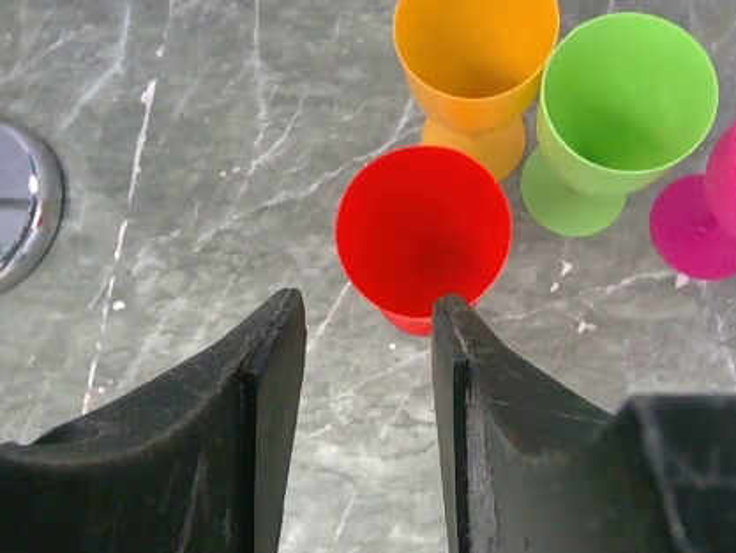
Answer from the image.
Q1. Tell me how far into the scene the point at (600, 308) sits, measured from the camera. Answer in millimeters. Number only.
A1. 469

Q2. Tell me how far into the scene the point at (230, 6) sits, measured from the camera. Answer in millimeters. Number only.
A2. 539

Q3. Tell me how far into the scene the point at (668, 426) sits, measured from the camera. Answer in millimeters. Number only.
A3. 35

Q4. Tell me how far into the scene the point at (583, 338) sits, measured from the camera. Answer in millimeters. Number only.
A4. 467

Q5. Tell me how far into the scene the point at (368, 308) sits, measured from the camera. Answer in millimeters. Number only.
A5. 489

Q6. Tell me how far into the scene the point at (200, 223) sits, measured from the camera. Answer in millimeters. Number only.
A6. 514

